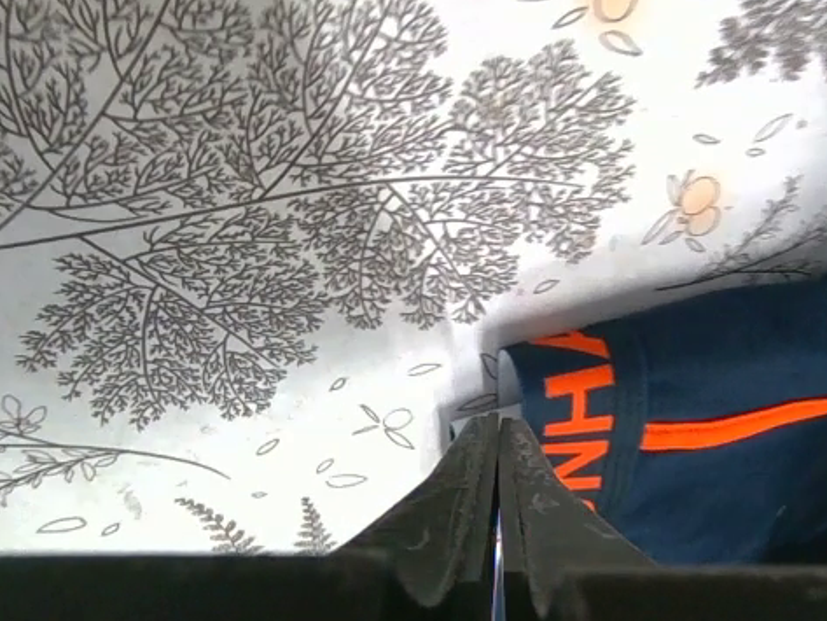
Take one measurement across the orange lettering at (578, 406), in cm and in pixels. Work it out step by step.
True size ≈ 1.5 cm
Edge pixels: (578, 371), (578, 434)
Size in pixels = 434 - 371 = 63 px
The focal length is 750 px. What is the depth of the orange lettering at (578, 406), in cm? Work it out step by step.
Depth = focal length * true size / size in pixels = 750 * 1.5 / 63 = 17.9 cm
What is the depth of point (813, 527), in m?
0.283
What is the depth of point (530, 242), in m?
0.161
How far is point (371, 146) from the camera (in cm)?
13.4
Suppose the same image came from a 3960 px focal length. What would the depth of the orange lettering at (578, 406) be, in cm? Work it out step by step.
Depth = focal length * true size / size in pixels = 3960 * 1.5 / 63 = 94.3 cm
